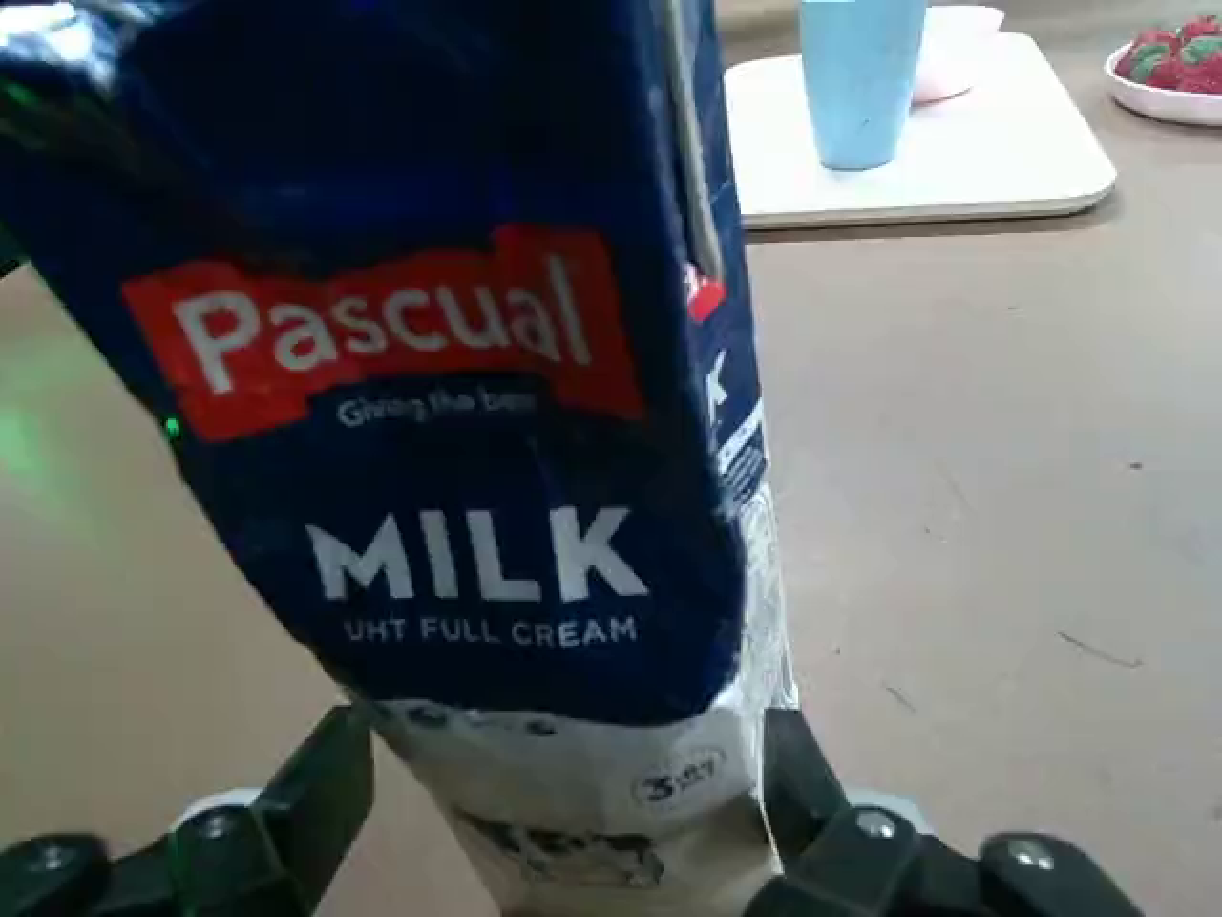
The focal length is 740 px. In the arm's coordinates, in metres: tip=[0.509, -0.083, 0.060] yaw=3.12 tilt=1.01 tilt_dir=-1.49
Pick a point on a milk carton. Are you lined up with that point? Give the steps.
Milk carton: pixel (478, 421)
Spot straight below the gripper: (619, 845)
Error right in the image: about 0.009 m, ignoring height (the point only appears left of the landing spot because of the viewpoint)
Error up in the image: about -0.021 m, ignoring height (the point only appears above the landing spot because of the viewpoint)
Image right, in the arm's axes = (cos(yaw), sin(yaw)) = (cos(3.12), sin(3.12)) = (-1.000, 0.022)
Image up, in the arm's axes = (-sin(yaw), cos(yaw)) = (-0.022, -1.000)
Move = error right * image right + error up * image up = 0.009 * (-1.000, 0.022) + (-0.021) * (-0.022, -1.000) = (-0.009, 0.021) m
New position = tip + move = (0.509, -0.083) + (-0.009, 0.021) = (0.500, -0.062) m
Length of the move = sqrt((-0.009)^2 + 0.021^2) = 0.023 m
Lined up (within 0.02 m)? 0.023 >= 0.02, so no
